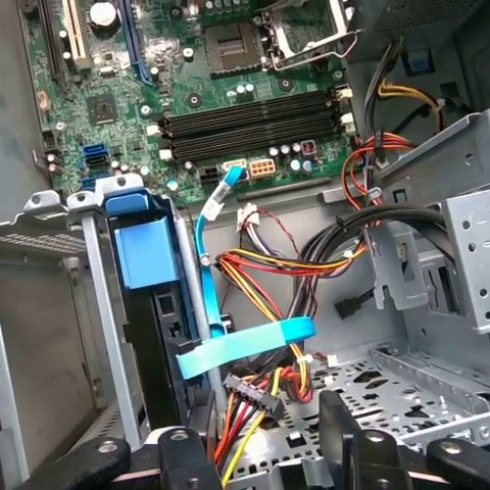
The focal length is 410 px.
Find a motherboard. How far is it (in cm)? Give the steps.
Pixel: (176, 92)
Edge pixels: (37, 102), (348, 102)
Size in pixels = 348 − 37 = 311 px
True size ≈ 24.1 cm
Depth = focal length × true size ÷ size in pixels = 410 × 24.1 ÷ 311 = 31.8 cm
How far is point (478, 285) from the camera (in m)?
0.174
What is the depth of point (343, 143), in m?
0.327
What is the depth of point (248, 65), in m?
0.323
